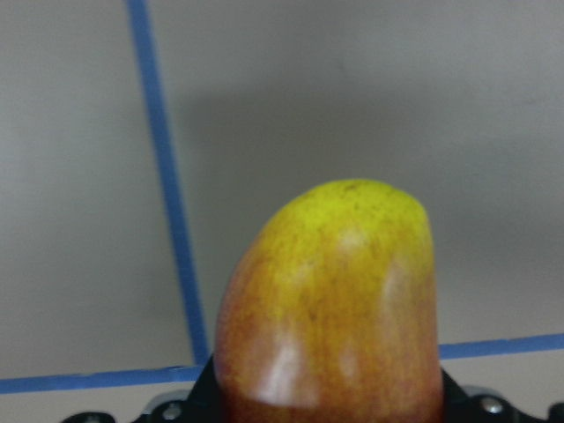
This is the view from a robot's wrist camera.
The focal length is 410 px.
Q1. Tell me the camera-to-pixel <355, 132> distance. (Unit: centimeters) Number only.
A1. 22.4

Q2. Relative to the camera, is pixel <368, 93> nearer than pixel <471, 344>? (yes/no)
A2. Yes

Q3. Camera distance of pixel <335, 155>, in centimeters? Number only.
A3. 22.7

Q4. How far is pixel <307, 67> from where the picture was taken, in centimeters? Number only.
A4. 21.6

